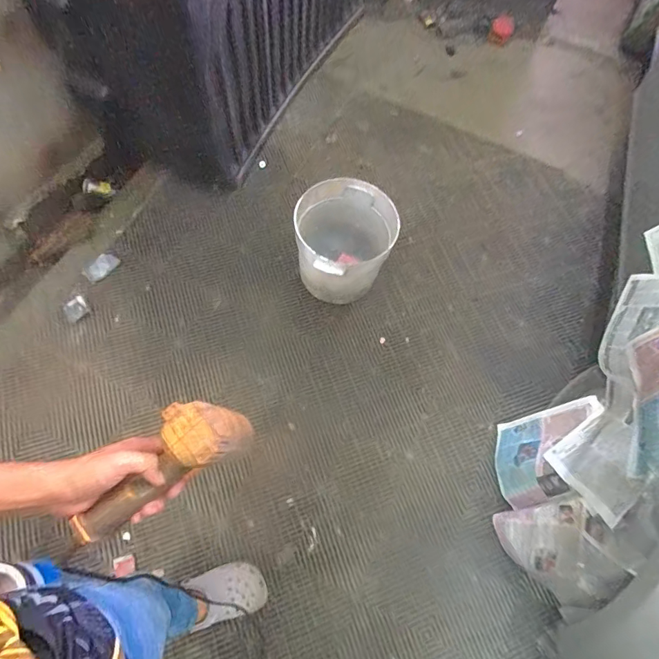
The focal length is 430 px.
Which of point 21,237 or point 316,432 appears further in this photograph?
point 21,237

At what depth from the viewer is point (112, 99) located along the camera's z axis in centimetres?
134.1

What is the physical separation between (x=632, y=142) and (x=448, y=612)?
166.7cm

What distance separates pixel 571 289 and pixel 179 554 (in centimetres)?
153.5

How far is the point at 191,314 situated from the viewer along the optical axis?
56.94 inches

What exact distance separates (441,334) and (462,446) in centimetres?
36.9

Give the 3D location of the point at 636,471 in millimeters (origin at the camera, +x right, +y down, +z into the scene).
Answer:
(581, 269, 817)

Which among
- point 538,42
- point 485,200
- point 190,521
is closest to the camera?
point 190,521

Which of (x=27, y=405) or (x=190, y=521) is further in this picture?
(x=27, y=405)

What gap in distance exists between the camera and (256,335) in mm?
1448

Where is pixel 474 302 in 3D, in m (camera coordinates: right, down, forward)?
(0.512, -0.096, 1.520)

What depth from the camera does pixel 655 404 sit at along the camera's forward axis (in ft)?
2.684

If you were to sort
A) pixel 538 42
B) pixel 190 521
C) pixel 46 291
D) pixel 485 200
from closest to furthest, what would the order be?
pixel 190 521, pixel 46 291, pixel 485 200, pixel 538 42

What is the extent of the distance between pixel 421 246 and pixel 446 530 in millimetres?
931

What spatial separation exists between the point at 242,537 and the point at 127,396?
0.569 metres

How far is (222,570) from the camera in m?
1.105

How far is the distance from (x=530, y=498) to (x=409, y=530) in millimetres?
338

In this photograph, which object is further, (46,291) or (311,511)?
(46,291)

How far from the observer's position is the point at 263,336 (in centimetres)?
145.0

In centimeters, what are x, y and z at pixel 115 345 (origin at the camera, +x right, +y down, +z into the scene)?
(-69.6, 5.0, 140.0)

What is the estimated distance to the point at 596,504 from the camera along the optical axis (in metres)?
0.878

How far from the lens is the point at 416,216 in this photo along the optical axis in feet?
5.287

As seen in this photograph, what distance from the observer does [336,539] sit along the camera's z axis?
1193 mm
